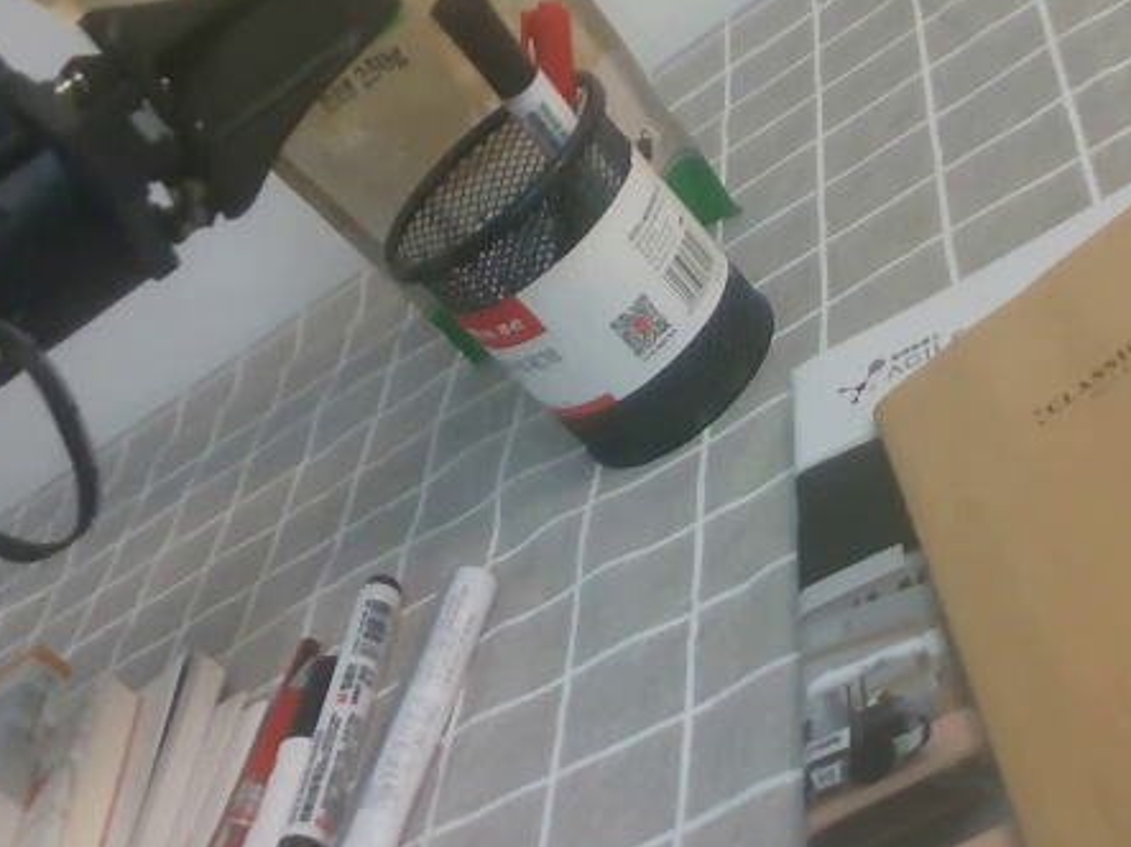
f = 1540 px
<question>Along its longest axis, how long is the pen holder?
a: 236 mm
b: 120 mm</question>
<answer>b</answer>
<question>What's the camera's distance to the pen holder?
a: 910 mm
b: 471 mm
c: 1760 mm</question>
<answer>b</answer>
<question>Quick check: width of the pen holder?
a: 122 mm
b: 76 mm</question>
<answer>b</answer>
